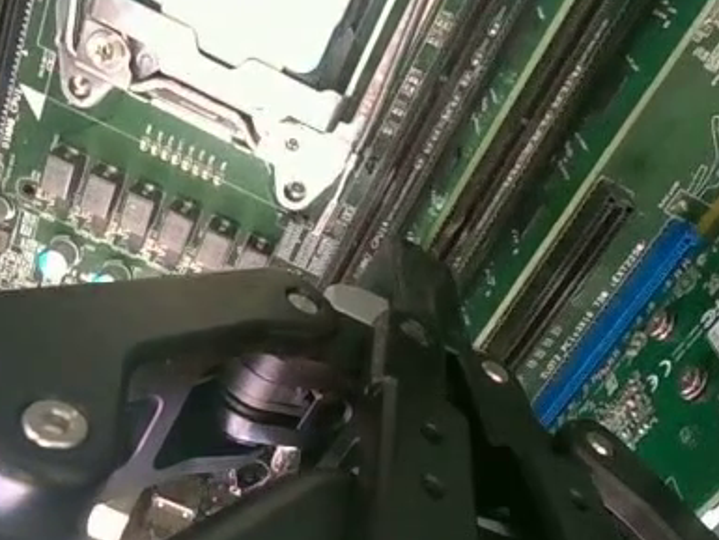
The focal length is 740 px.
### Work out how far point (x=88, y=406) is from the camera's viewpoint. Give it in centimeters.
Approx. 7.7cm

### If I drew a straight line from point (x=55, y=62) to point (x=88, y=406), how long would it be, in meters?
Approx. 0.125m

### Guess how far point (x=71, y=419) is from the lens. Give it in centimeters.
Approx. 7.4cm

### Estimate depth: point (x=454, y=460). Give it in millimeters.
Approx. 92mm

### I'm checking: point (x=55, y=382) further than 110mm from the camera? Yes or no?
No

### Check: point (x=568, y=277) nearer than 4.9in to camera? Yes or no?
No

